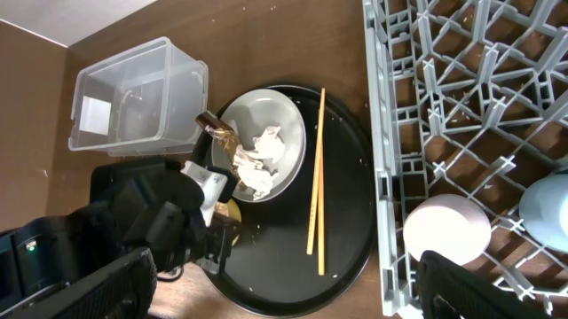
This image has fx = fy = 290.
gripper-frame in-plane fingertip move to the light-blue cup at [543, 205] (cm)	right: 22.3, down: 6.6
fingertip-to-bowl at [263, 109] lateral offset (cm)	left: 3.4
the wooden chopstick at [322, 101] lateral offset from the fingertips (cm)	right: 5.7
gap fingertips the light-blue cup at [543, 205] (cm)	26.8
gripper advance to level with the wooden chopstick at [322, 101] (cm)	34.2
